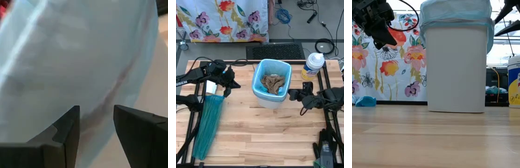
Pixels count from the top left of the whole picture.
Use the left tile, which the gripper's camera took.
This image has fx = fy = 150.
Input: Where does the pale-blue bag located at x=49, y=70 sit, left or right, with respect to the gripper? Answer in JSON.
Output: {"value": "left"}
